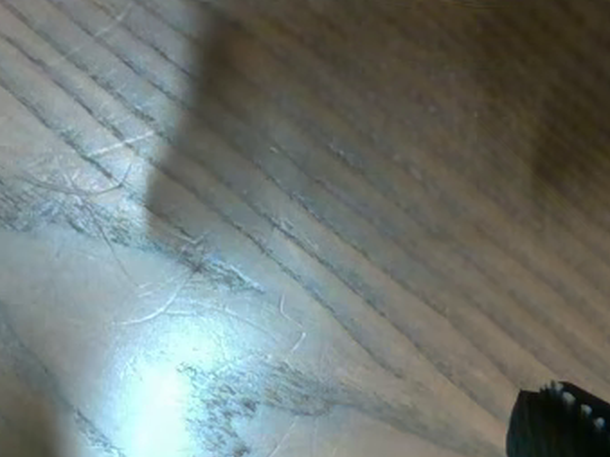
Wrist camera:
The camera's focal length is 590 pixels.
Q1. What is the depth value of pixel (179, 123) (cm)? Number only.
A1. 13.1

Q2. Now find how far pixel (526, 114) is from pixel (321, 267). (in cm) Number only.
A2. 5.7

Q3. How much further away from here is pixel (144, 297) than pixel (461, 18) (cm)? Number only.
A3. 2.4

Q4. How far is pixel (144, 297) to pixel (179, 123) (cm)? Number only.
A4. 4.6

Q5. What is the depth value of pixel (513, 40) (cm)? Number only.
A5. 12.4

